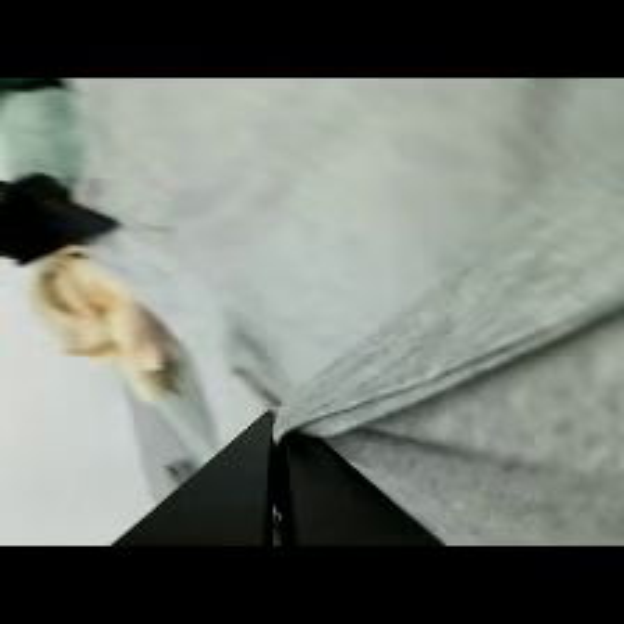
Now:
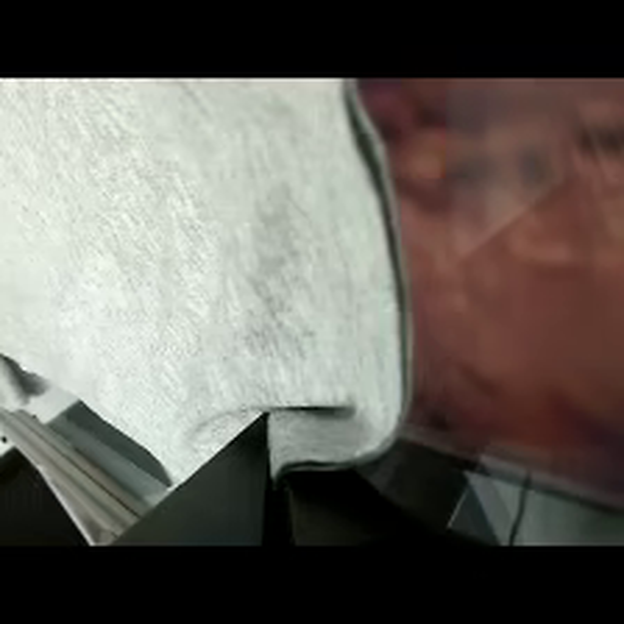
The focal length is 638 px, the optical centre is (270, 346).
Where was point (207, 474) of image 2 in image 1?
on the gripper
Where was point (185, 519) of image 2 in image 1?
on the gripper
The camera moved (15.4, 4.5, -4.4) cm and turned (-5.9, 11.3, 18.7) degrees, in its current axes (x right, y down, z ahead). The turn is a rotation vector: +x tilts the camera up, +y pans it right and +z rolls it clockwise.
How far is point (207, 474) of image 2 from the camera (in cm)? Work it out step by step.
In image 1: it moves with the camera, so can't triangulate
Estimated depth ≈ 15.4 cm
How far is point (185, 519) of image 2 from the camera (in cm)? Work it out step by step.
In image 1: it moves with the camera, so can't triangulate
Estimated depth ≈ 13.3 cm
